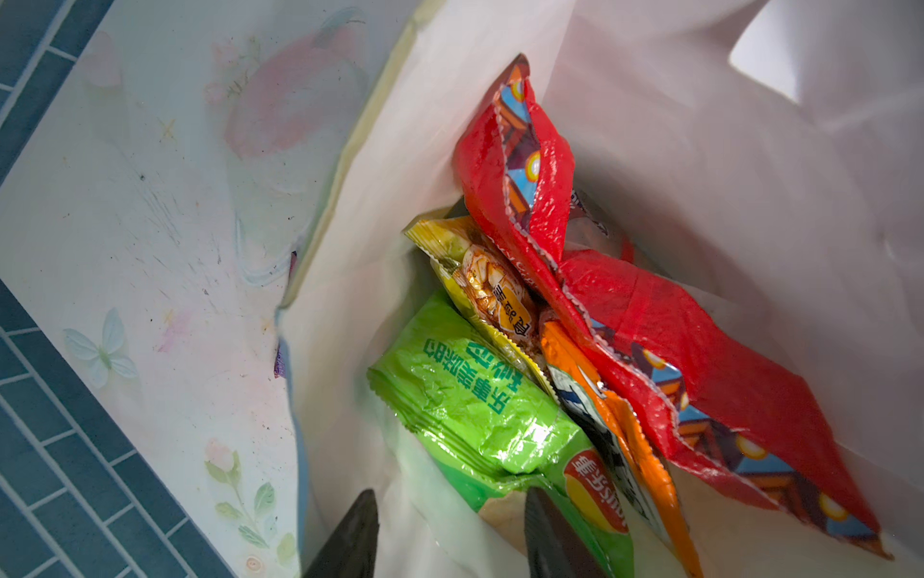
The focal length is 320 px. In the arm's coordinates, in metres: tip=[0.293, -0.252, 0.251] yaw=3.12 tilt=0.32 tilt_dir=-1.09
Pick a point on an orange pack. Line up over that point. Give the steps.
Orange pack: at (601, 412)
Where the gripper would land: (464, 417)
Error right in the picture ≈ 0.059 m
Error up in the picture ≈ 0.003 m
Picture right, in the arm's axes = (cos(yaw), sin(yaw)) = (cos(3.12), sin(3.12)) = (-1.000, 0.022)
Picture up, in the arm's axes = (-sin(yaw), cos(yaw)) = (-0.022, -1.000)
Move = error right × picture right + error up × picture up = 0.059 × (-1.000, 0.022) + 0.003 × (-0.022, -1.000) = (-0.059, -0.002) m
Goal = tip + move = (0.293, -0.252) + (-0.059, -0.002) = (0.234, -0.254) m
Length of the move = √((-0.059)² + (-0.002)²) = 0.059 m
Lined up before moving (within 0.02 m)? 0.059 ≥ 0.02, so no
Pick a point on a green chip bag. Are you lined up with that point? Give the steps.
Green chip bag: at (495, 432)
Where the gripper would land: (464, 417)
Error right in the picture ≈ 0.014 m
Error up in the picture ≈ -0.009 m
Picture right, in the arm's axes = (cos(yaw), sin(yaw)) = (cos(3.12), sin(3.12)) = (-1.000, 0.022)
Picture up, in the arm's axes = (-sin(yaw), cos(yaw)) = (-0.022, -1.000)
Move = error right × picture right + error up × picture up = 0.014 × (-1.000, 0.022) + (-0.009) × (-0.022, -1.000) = (-0.014, 0.009) m
Goal = tip + move = (0.293, -0.252) + (-0.014, 0.009) = (0.279, -0.243) m
Length of the move = √((-0.014)² + 0.009²) = 0.017 m
Lined up (within 0.02 m)? 0.017 < 0.02, so yes
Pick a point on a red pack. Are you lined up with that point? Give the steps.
Red pack: at (729, 414)
Where the gripper would land: (464, 417)
Error right in the picture ≈ 0.105 m
Error up in the picture ≈ 0.008 m
Picture right, in the arm's axes = (cos(yaw), sin(yaw)) = (cos(3.12), sin(3.12)) = (-1.000, 0.022)
Picture up, in the arm's axes = (-sin(yaw), cos(yaw)) = (-0.022, -1.000)
Move = error right × picture right + error up × picture up = 0.105 × (-1.000, 0.022) + 0.008 × (-0.022, -1.000) = (-0.105, -0.006) m
Goal = tip + move = (0.293, -0.252) + (-0.105, -0.006) = (0.188, -0.258) m
Length of the move = √((-0.105)² + (-0.006)²) = 0.105 m
Lined up (within 0.02 m)? 0.105 ≥ 0.02, so no
